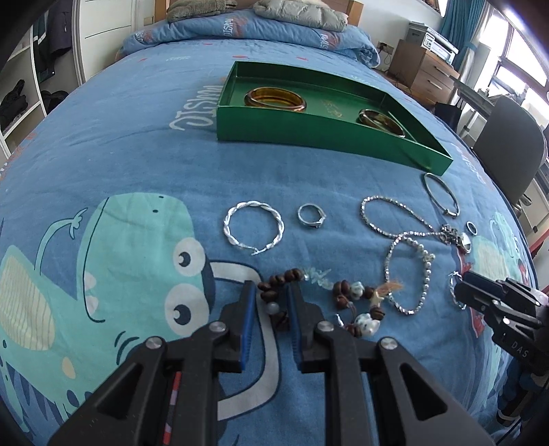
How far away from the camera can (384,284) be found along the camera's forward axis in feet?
0.416

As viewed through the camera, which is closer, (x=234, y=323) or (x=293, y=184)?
(x=234, y=323)

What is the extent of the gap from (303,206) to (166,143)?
5.55 inches

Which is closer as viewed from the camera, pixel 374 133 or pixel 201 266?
pixel 201 266

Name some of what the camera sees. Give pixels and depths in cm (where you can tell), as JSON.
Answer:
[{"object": "blue cartoon bedspread", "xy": [137, 144], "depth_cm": 16.7}, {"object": "brown beaded bracelet", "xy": [285, 278]}]

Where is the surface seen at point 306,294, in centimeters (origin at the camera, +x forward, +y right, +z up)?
(12.2, 2.1, -3.8)

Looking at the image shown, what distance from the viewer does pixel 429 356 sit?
0.102 metres

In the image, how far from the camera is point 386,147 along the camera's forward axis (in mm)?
187

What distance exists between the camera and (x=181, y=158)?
6.37 inches

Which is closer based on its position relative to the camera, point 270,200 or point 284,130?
point 270,200

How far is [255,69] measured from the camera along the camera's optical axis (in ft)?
0.921

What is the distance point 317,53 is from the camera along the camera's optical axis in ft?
2.405

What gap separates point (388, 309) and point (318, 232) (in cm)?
7.5

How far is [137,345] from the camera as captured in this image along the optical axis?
0.296ft

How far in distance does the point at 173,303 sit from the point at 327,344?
0.086 metres

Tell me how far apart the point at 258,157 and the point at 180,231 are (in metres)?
0.090

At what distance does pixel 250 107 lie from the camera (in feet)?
0.498

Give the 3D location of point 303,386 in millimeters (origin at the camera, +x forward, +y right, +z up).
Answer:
(93, 18, -87)
